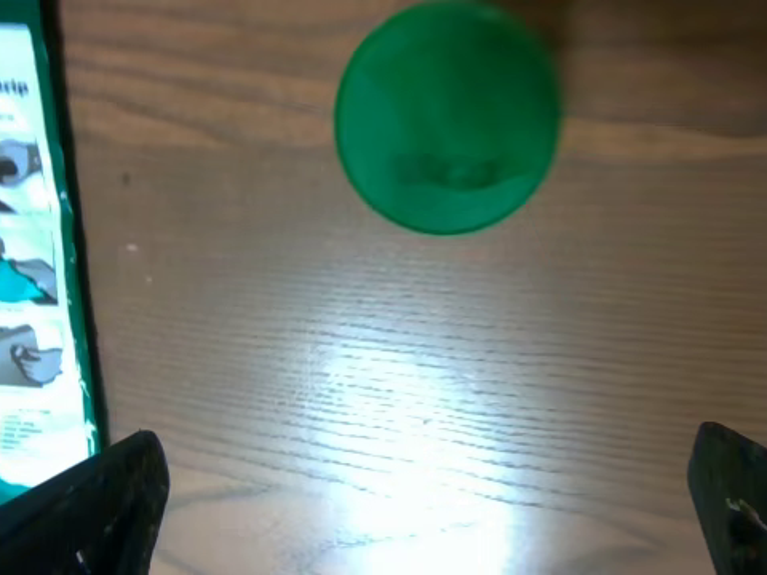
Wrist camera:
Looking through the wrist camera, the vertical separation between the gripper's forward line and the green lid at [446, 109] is 5.6 cm up.
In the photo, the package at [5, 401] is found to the left of the gripper.
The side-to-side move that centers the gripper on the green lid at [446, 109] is 0.7 cm to the right.
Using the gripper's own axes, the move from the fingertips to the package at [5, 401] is 23.0 cm to the left, 10.6 cm down and 15.8 cm forward.
